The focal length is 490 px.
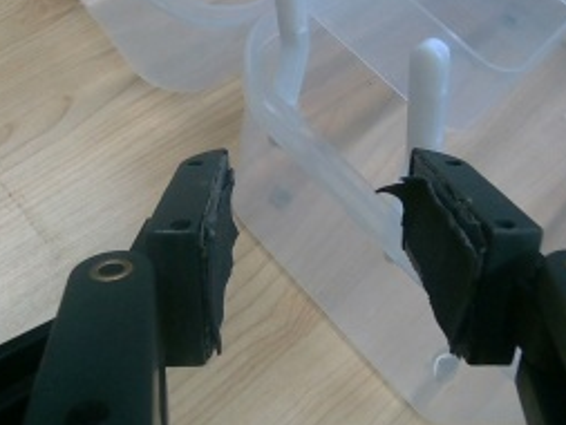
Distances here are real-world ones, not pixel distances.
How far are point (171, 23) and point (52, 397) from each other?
0.291 m

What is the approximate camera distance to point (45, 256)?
0.227 meters

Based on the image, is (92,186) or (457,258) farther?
(92,186)

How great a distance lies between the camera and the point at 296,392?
8.81 inches

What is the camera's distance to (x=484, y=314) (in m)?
0.083

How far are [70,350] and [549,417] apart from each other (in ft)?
0.216

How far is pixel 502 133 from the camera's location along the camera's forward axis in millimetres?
322

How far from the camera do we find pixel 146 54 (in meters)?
0.289

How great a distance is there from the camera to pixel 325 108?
29.9 cm

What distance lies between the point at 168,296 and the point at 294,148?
0.095m

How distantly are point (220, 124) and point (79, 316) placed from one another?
8.78 inches

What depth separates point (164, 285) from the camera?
82 mm

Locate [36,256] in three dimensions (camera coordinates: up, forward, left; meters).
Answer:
(-0.020, 0.226, 0.115)

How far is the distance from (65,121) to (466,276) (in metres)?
0.237

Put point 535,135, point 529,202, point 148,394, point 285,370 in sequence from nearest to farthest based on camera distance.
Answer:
point 148,394
point 285,370
point 529,202
point 535,135

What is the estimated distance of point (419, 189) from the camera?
10.3cm

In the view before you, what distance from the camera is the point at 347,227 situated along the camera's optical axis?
0.266 meters

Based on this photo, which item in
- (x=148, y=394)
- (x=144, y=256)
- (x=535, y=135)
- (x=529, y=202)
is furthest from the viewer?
(x=535, y=135)

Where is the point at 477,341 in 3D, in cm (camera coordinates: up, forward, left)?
(-2.2, 8.5, -3.4)

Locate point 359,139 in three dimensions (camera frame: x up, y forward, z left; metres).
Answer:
(0.044, 0.294, -0.046)

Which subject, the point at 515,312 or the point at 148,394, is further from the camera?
the point at 515,312

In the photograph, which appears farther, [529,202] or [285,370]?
[529,202]

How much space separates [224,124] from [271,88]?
0.380ft
